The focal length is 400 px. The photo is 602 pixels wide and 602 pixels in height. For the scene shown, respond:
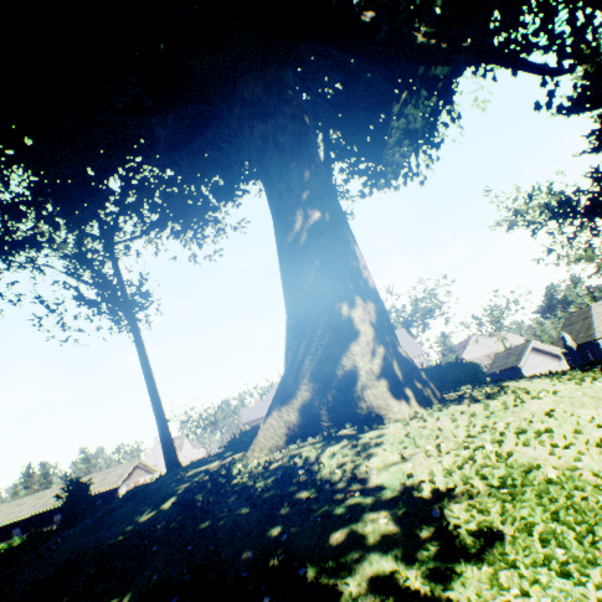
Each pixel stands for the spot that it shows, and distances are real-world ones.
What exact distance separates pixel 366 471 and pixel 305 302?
409 centimetres

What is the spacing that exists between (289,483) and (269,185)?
706cm

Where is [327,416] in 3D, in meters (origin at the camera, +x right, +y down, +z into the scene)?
(0.53, 2.48, 8.56)

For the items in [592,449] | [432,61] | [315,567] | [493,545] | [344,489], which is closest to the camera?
[493,545]

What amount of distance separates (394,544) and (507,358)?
191 ft

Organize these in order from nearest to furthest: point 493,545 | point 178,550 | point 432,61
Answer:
point 493,545 → point 178,550 → point 432,61

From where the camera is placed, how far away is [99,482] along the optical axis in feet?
149

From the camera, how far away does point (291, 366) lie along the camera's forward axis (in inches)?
357

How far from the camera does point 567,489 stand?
4.31m

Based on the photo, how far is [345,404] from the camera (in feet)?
27.3

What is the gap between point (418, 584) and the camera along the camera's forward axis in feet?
12.9

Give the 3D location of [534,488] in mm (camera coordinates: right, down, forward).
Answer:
(2556, 2070, 4548)

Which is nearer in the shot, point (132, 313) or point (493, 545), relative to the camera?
point (493, 545)

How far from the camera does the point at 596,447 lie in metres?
5.13

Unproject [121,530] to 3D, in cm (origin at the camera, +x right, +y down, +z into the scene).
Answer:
(-410, 521, 872)

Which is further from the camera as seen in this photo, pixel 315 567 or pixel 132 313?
pixel 132 313

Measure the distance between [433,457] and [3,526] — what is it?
57299mm

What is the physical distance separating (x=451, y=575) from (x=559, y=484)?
1.60 metres

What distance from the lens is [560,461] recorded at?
4961 millimetres

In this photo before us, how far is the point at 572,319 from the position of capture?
60336 millimetres

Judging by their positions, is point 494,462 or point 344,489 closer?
point 494,462

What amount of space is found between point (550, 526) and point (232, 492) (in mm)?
5198

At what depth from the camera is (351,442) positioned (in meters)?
7.32
